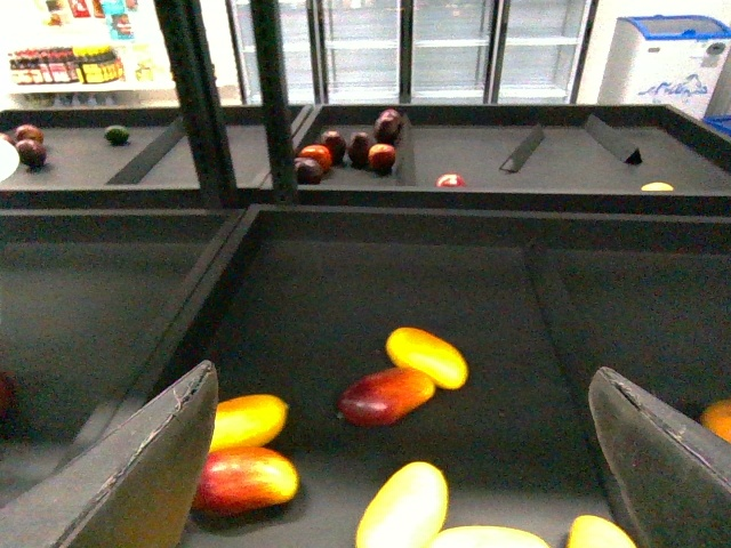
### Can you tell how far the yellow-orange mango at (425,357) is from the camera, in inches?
23.7 in

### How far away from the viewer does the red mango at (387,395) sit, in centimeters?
54.1 cm

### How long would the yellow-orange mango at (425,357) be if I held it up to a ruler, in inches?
4.7 in

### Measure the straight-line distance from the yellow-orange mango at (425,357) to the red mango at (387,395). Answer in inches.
3.5 in

